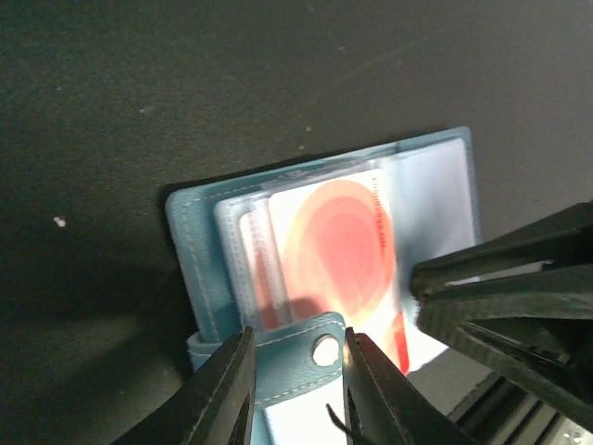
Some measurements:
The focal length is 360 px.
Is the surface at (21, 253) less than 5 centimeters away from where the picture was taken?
No.

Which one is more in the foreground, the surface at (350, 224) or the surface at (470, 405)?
The surface at (350, 224), I think.

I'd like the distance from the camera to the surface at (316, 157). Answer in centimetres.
Approximately 13.3 centimeters.

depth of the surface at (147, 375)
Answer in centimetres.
9.8 centimeters, roughly.

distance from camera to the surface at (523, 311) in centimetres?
11.8 centimeters or so.

